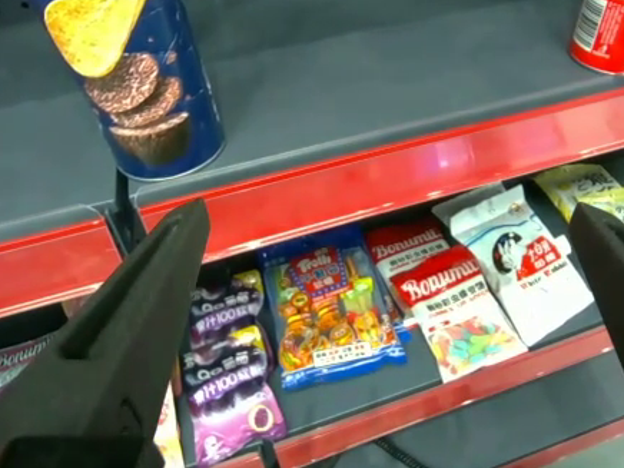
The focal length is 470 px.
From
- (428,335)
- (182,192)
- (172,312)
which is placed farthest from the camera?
(428,335)

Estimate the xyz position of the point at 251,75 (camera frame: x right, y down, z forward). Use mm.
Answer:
(-43, -115, 348)

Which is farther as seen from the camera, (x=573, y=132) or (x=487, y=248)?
(x=487, y=248)

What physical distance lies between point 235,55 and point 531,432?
0.903m

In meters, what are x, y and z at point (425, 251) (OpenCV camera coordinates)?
(0.170, 0.026, 0.685)

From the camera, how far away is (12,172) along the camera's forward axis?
0.980ft

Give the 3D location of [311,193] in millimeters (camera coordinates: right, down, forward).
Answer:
(0, -23, 275)

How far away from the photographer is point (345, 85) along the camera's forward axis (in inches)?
12.75

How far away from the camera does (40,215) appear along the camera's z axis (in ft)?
0.880

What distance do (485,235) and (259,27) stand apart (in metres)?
0.438

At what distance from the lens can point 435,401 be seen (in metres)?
0.596

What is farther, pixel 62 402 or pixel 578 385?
pixel 578 385

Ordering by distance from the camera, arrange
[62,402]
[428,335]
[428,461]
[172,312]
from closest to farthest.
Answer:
[62,402], [172,312], [428,335], [428,461]

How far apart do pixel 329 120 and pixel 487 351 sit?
43.8 cm

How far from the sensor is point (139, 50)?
0.743 feet

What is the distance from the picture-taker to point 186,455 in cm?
57.3

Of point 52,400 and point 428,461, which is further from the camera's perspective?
point 428,461

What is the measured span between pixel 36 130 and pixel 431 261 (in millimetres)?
500

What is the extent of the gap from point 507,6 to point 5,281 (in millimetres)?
412

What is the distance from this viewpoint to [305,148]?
27.7cm

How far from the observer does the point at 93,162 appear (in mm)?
297

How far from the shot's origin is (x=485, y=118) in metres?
0.284

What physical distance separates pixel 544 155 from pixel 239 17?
0.930ft
